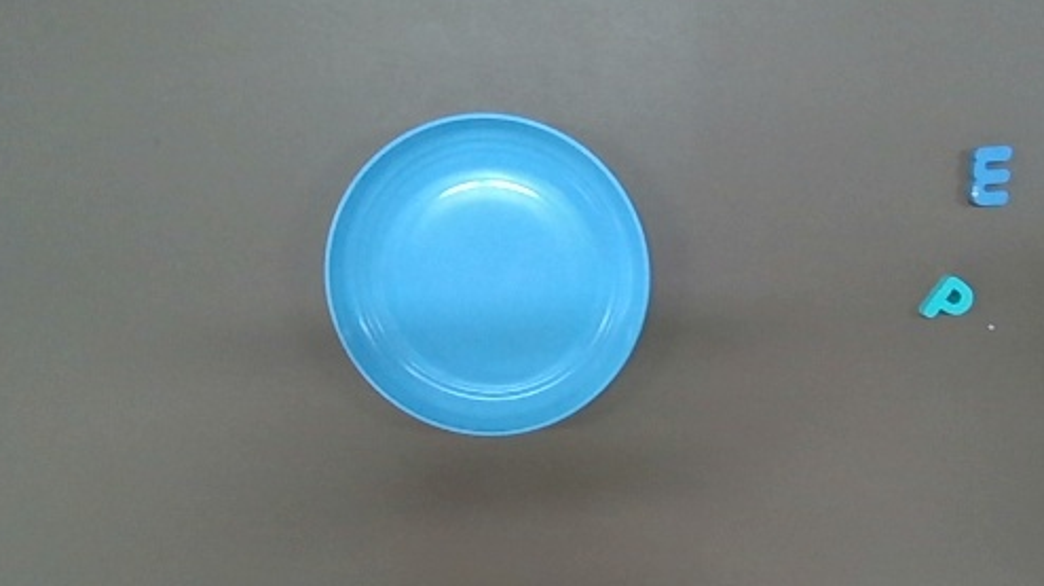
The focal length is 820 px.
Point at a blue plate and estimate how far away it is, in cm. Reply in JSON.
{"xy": [487, 261], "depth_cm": 51.7}
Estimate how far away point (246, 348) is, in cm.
52.8
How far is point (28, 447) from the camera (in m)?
0.538
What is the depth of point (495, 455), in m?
0.559
